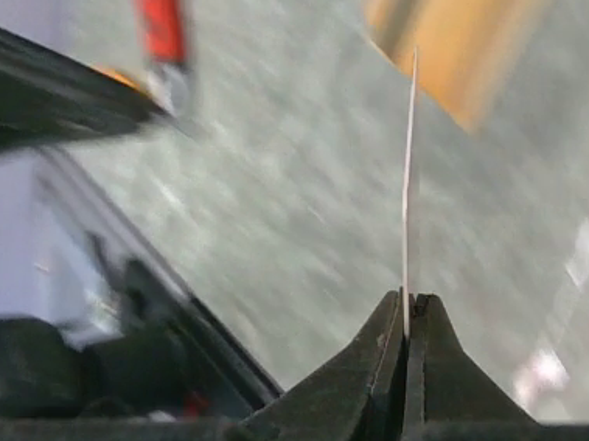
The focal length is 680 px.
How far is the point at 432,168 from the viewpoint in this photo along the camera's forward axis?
0.963ft

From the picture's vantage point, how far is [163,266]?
0.532 meters

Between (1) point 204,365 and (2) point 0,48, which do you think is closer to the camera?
(2) point 0,48

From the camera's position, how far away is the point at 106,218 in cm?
60.0

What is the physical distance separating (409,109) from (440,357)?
8.46 inches

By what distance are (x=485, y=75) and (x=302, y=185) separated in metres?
0.140

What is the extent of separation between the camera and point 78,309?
0.677 meters

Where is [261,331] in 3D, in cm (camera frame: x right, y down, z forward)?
(-1.8, 6.8, 42.9)

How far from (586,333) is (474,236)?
0.063 metres

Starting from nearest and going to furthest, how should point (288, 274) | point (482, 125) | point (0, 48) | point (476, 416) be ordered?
point (476, 416)
point (0, 48)
point (482, 125)
point (288, 274)

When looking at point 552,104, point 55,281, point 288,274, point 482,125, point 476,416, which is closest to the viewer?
point 476,416

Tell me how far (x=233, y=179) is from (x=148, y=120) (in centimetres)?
25.7

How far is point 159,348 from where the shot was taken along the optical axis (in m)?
0.483

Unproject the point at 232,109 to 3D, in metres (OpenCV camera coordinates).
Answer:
(-0.035, -0.067, 0.424)

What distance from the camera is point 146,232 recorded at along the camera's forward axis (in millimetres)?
546

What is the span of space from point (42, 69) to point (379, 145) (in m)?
0.183

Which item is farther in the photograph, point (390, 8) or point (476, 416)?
point (390, 8)

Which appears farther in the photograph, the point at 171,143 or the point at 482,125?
the point at 171,143

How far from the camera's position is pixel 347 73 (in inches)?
13.09

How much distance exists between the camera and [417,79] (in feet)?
0.926

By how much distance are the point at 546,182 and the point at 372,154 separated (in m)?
0.100

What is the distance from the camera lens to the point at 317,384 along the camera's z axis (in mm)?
94

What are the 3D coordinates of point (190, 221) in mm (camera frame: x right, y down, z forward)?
(-68, 0, 487)
